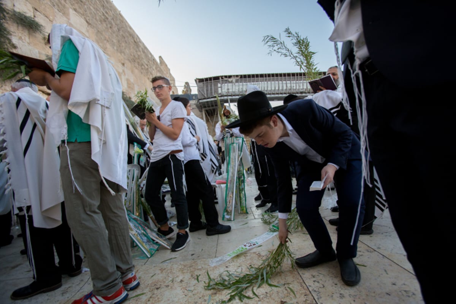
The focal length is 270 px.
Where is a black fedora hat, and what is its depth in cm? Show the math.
Pixel: (254, 108)
Edge pixels: (226, 126), (286, 104)
Size in the image = √((286 - 226)² + (126 - 104)²) = 64 px
Actual size ≈ 35.7 cm
Depth = focal length · actual size / size in the image = 270 · 35.7 / 64 = 150.6 cm
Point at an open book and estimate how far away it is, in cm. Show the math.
Pixel: (34, 63)
Edge pixels: (9, 53), (54, 71)
Size in the image = √((54 - 9)² + (71 - 53)²) = 48 px
Actual size ≈ 26.3 cm
Depth = focal length · actual size / size in the image = 270 · 26.3 / 48 = 147.9 cm
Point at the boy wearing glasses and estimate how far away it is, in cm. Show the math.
Pixel: (168, 162)
Edge pixels: (162, 76), (171, 249)
Size in the image = √((171 - 162)² + (249 - 76)²) = 173 px
Actual size ≈ 148.3 cm
Depth = focal length · actual size / size in the image = 270 · 148.3 / 173 = 231.5 cm
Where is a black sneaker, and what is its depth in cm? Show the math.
Pixel: (34, 290)
Edge pixels: (9, 296), (61, 283)
Size in the image = √((61 - 9)² + (296 - 283)²) = 54 px
Actual size ≈ 32.2 cm
Depth = focal length · actual size / size in the image = 270 · 32.2 / 54 = 161.0 cm
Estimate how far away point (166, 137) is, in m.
2.303
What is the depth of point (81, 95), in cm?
140.2
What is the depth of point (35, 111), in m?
1.748
